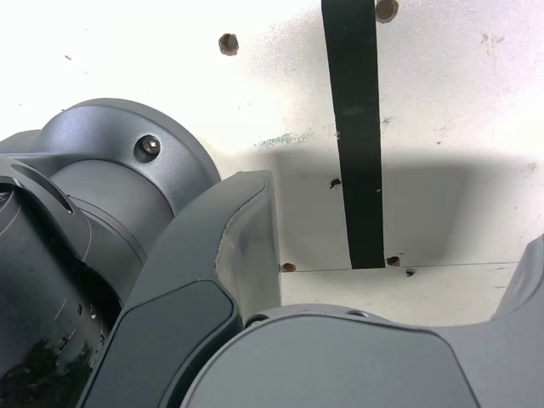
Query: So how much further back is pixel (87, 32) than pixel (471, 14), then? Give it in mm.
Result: 22 mm
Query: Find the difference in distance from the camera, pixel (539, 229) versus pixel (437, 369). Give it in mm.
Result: 124 mm
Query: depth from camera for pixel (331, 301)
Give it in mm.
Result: 231 mm
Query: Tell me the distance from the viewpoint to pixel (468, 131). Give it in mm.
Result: 150 mm
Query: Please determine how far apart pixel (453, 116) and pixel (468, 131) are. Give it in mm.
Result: 11 mm
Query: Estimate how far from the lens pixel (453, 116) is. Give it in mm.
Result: 147 mm
